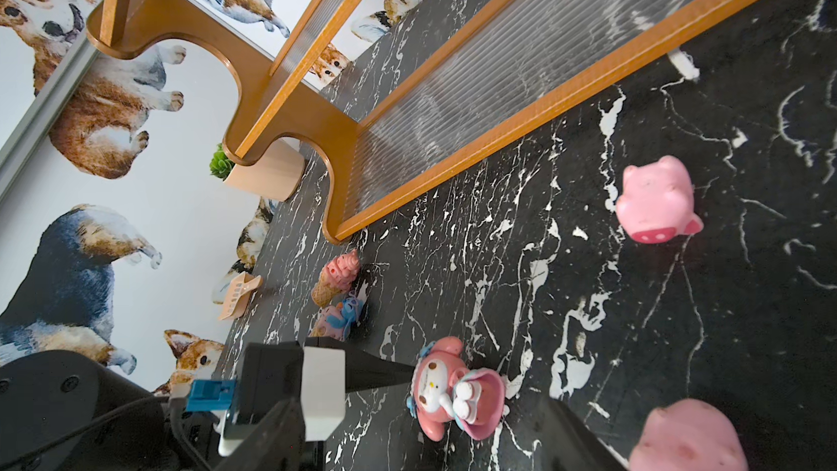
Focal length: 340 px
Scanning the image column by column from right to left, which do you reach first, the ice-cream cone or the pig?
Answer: the pig
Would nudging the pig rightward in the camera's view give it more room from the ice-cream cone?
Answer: yes
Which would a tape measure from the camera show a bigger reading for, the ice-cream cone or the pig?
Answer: the ice-cream cone
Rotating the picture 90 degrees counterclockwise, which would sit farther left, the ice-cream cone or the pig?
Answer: the pig
